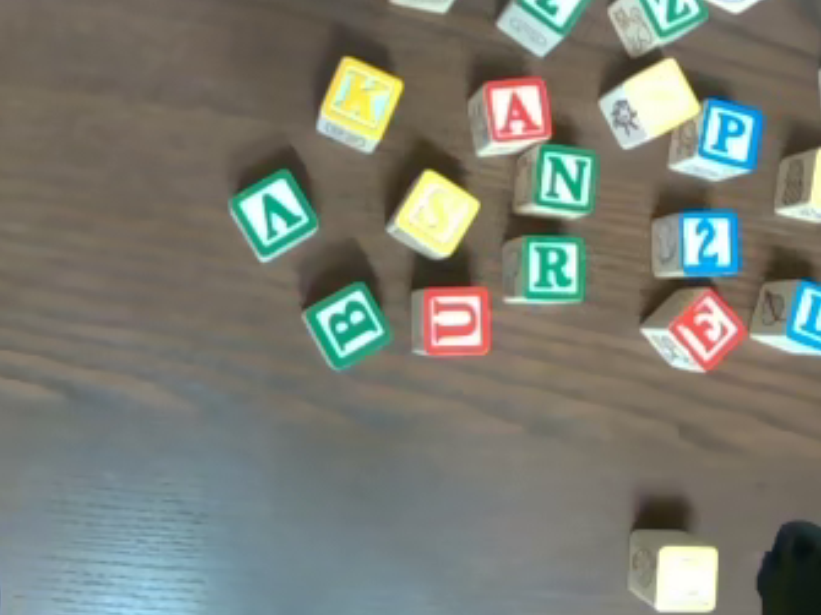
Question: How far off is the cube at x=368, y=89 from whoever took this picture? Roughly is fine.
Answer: 0.36 m

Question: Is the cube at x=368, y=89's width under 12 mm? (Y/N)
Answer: N

